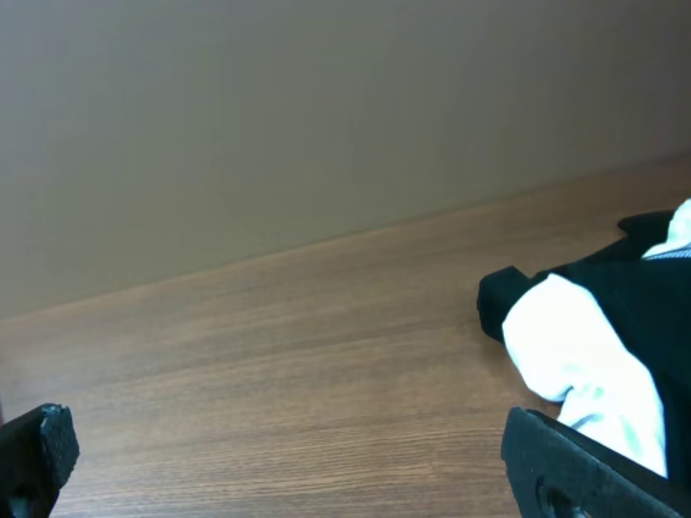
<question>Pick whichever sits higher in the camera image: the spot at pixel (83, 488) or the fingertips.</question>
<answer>the fingertips</answer>
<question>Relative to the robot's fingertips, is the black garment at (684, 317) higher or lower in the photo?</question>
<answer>higher</answer>
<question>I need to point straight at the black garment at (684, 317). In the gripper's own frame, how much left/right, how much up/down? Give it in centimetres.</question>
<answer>26.2 cm to the right and 9.3 cm down</answer>
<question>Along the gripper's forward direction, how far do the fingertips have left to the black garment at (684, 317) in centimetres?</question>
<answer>19.4 cm</answer>
